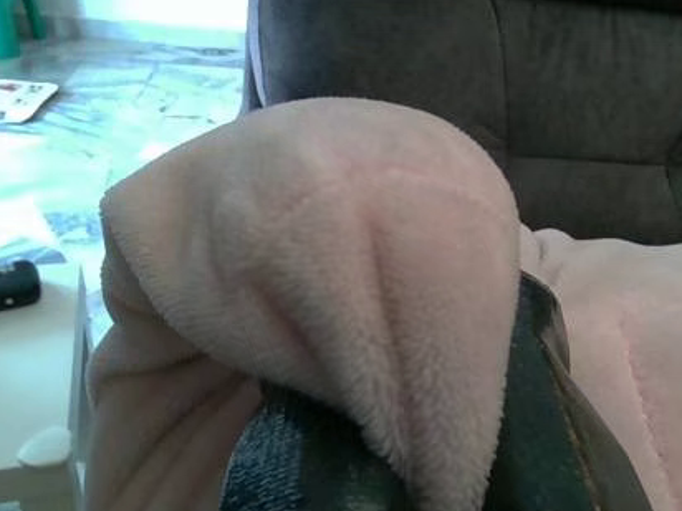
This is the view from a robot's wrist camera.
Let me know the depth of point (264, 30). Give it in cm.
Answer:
about 81.2 centimetres
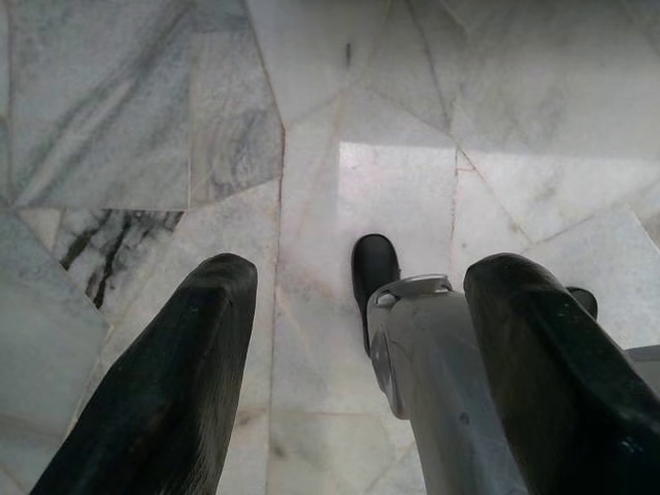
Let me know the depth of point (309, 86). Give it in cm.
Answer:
about 63.6 centimetres
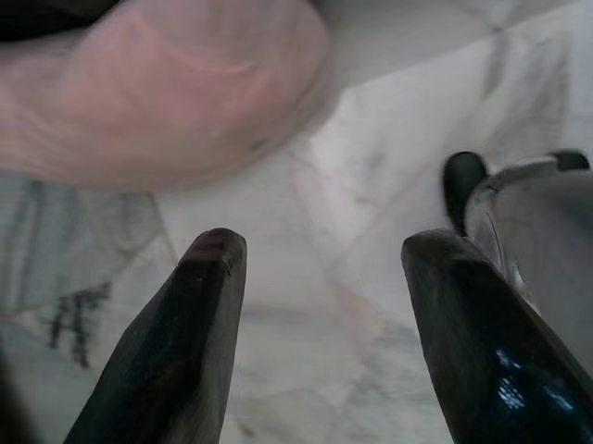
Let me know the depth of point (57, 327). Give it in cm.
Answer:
about 82.3 centimetres
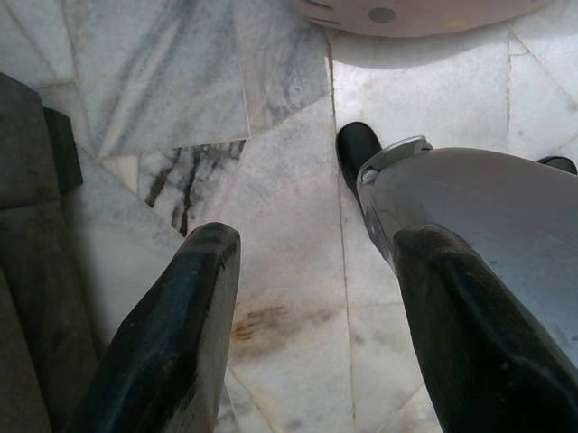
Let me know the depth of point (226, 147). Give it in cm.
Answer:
about 61.8 centimetres
